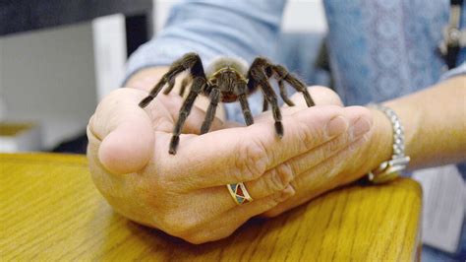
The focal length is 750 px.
Of the spot at pixel (201,220) and the metal bracelet located at (397,154), the one with the larger depth is the metal bracelet located at (397,154).
The distance between the lens and the tarantula located at (227,89) is 52.4 cm.
Taking the spot at pixel (228,144) as the reference, the spot at pixel (58,198) is farther away by 7.1 cm.
